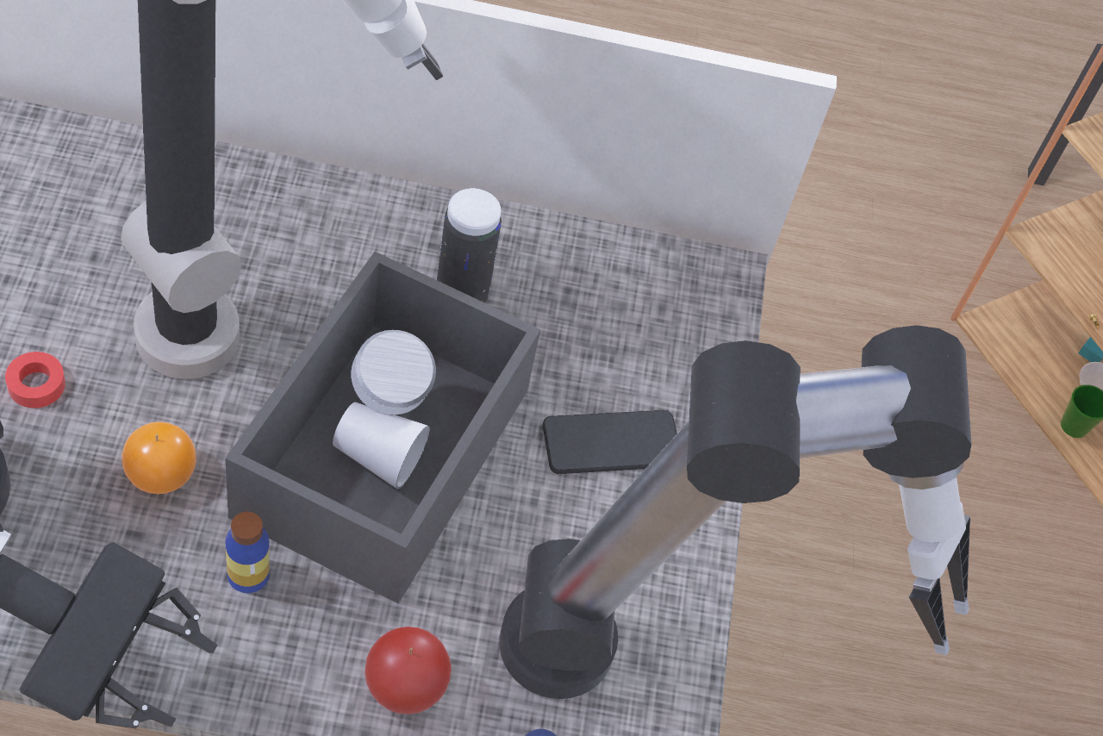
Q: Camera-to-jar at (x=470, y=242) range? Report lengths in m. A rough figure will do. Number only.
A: 1.8
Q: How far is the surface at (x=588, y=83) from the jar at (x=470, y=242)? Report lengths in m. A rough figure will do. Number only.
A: 0.2
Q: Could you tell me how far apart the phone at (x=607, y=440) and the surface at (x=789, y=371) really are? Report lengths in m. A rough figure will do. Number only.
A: 0.5
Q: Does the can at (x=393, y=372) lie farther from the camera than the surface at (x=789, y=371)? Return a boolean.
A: true
